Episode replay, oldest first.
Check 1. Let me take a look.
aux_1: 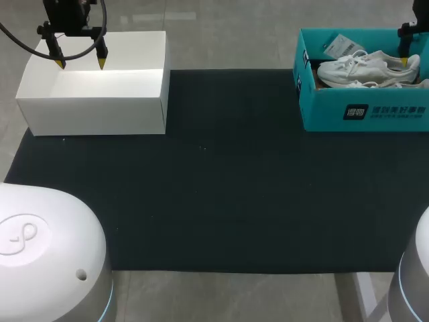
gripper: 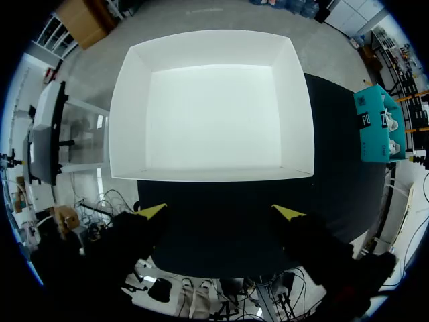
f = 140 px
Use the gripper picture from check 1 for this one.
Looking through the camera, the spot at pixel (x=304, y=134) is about 9.1 inches away.
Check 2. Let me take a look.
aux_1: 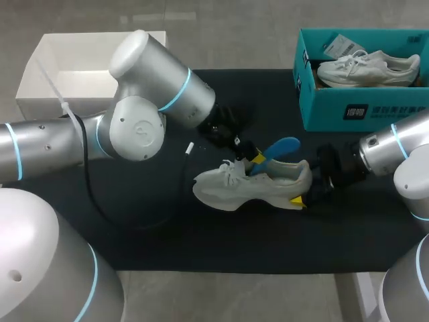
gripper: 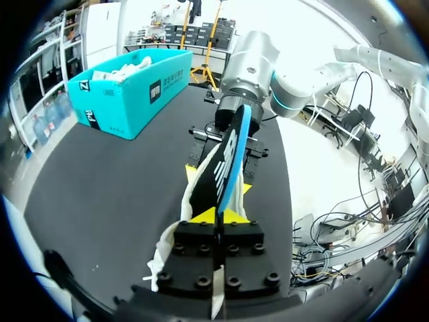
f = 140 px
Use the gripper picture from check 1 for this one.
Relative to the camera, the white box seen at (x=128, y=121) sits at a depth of 10.7 inches.
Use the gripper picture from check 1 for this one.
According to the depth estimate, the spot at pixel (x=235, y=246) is 14.1 inches from the camera.
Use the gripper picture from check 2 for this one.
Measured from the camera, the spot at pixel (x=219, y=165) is 5.0 inches away.
